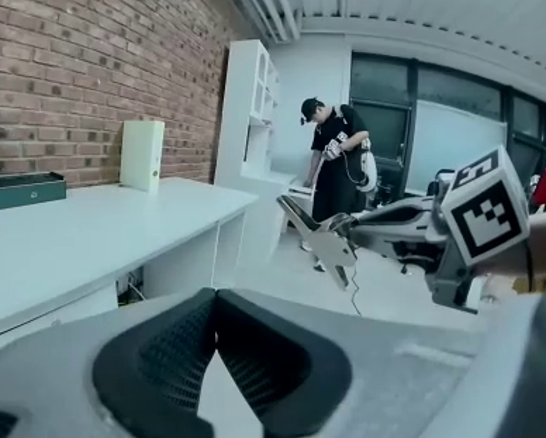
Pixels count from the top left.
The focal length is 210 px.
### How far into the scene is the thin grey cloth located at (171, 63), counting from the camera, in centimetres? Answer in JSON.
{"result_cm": null}

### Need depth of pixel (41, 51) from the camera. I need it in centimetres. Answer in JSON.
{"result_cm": 30.6}

